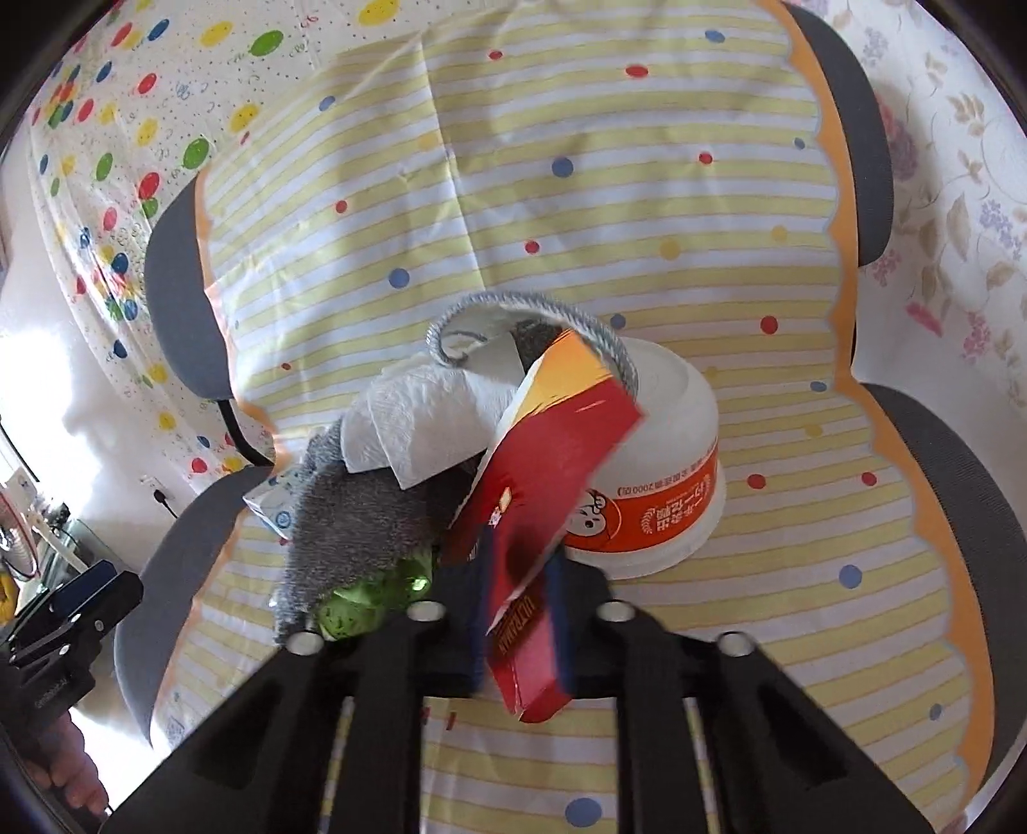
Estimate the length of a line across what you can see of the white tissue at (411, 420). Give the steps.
Physical span ≈ 9.1 cm
Edge pixels: (342, 453), (523, 369)
Span in the image = sqrt((523 - 342)^2 + (453 - 369)^2) = 200 px
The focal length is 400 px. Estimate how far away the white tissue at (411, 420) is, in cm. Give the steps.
Distance = focal length * physical span / span in the image = 400 * 9.1 / 200 = 18.2 cm
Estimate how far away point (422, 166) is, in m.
0.213
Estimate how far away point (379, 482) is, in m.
0.176
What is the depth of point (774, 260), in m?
0.224
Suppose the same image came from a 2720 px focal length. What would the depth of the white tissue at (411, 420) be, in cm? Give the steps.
Distance = focal length * physical span / span in the image = 2720 * 9.1 / 200 = 123.8 cm
